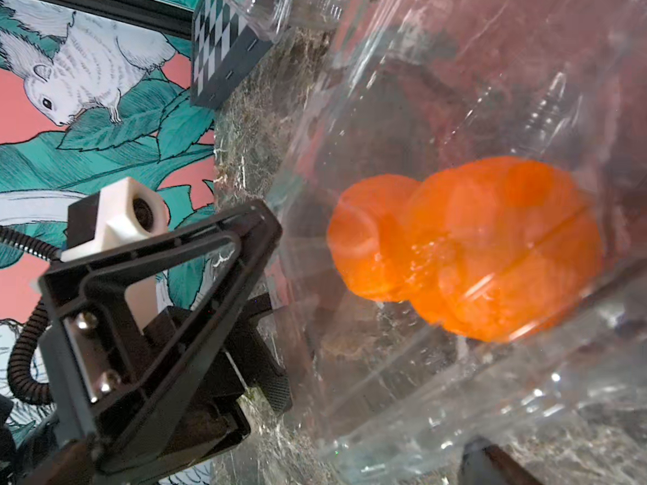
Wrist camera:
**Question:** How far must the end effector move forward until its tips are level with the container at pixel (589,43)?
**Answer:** ~0.083m

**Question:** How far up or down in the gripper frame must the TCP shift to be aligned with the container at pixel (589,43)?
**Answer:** 0.090m up

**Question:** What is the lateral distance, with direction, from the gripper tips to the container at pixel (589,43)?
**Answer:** 0.109m right

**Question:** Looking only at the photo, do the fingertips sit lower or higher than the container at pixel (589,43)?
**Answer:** lower

